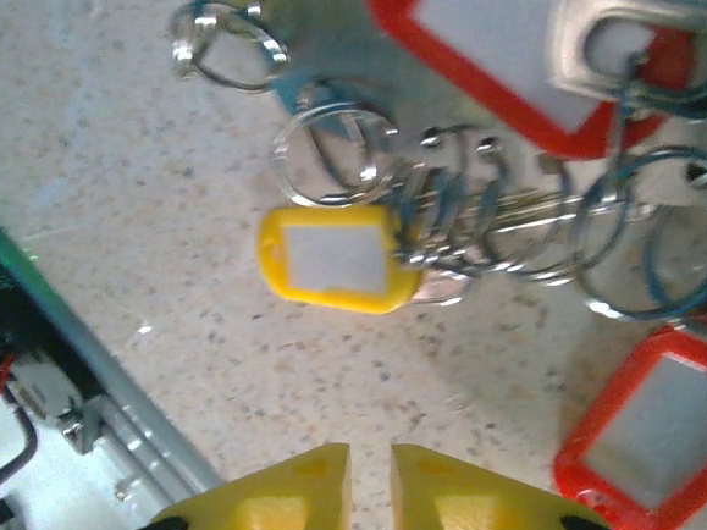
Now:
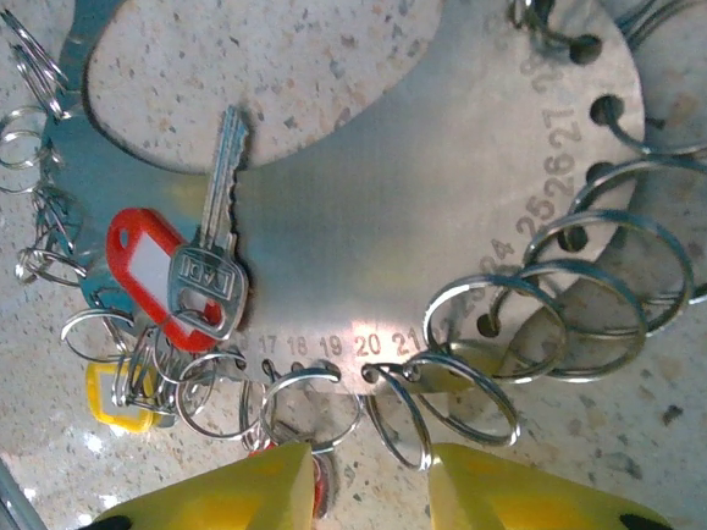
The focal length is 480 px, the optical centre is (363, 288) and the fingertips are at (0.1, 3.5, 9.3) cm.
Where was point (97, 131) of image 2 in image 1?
out of view
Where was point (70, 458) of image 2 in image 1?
[214, 349]
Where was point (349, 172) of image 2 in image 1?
out of view
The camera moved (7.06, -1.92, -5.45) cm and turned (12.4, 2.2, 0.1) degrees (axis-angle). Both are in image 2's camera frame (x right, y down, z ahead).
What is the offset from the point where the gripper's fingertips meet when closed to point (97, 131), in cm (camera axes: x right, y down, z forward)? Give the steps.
Match in image 1: out of view, so can't triangulate
Depth ≈ 14.1 cm
Right of the camera = (x - centre x) · depth / focal length = (97 - 363) · 14.1 / 480 = -7.8 cm
Down from the camera = (y - centre y) · depth / focal length = (131 - 288) · 14.1 / 480 = -4.6 cm
Offset = (right, down, depth) - fingertips = (-7.8, -4.6, 14.1) - (0.1, 3.5, 9.3) = (-7.9, -8.1, 4.8) cm
Between the fingers? no
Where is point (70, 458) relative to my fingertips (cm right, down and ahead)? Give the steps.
Match in image 1: (214, 349)
Lens distortion: small
With the camera's turn undone = (214, 349) rotated by (-12.4, -2.2, -0.1) degrees = (185, 461)
Shift in x = 185 - 70 = 115 px
Pixels from centre = 185 - 363 = -178 px
Depth = (focal length · move right - pixels from centre · move ahead) / shift = (480 · 7.06 - (-178) · (-5.45)) / 115 = (3388.8 - 970.1) / 115 = 2418.7 / 115 = 21.0 cm
Right of the camera ≈ -13.0 cm
Down from the camera ≈ 7.6 cm
Offset = (right, down, depth) - fingertips = (-13.0, 7.6, 21.0) - (0.1, 3.5, 9.3) = (-13.1, 4.1, 11.7) cm
Between the fingers? no
